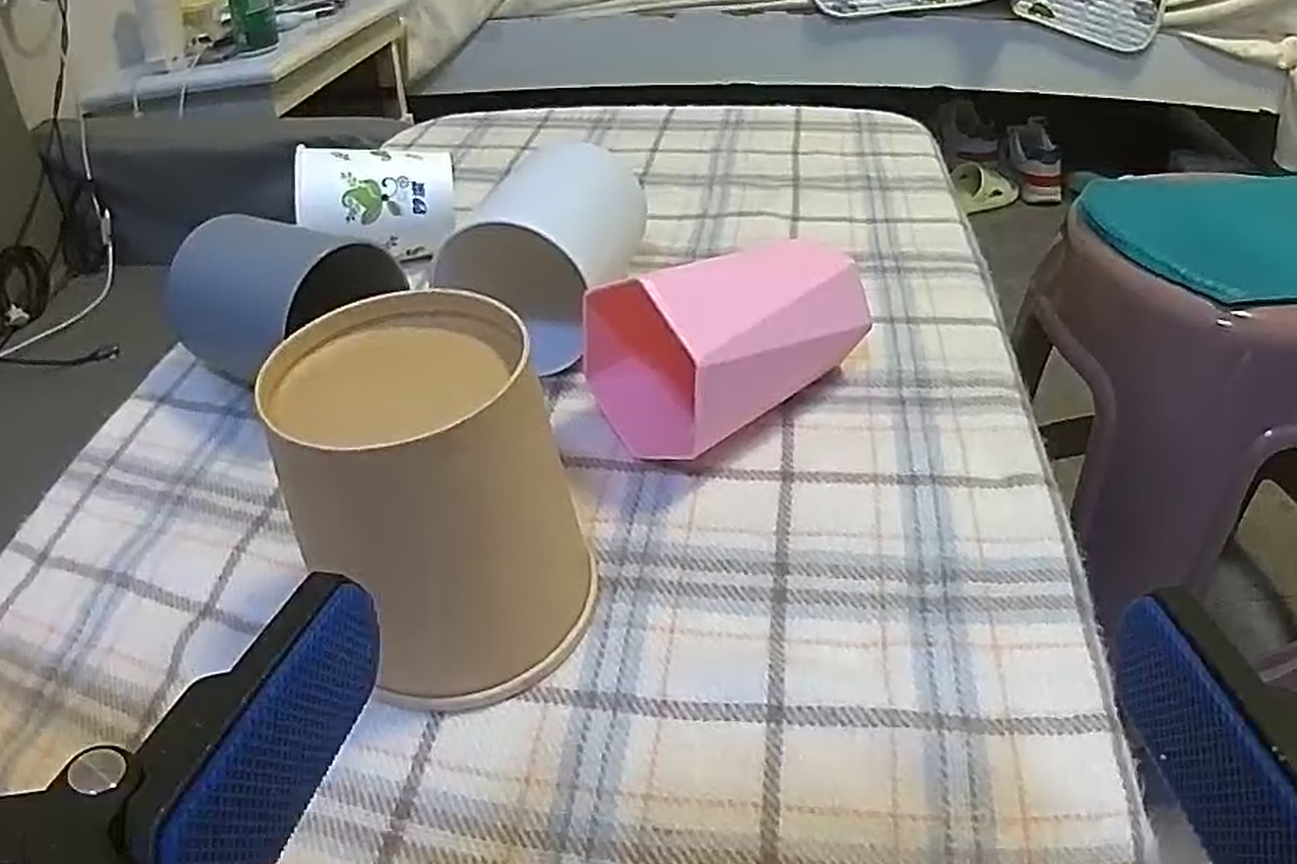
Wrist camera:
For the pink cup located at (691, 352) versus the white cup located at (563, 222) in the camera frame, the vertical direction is down.
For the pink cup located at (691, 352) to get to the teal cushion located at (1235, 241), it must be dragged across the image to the right.
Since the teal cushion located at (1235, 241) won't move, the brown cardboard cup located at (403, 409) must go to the right in the image to meet it.
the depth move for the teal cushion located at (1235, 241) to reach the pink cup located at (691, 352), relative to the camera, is closer
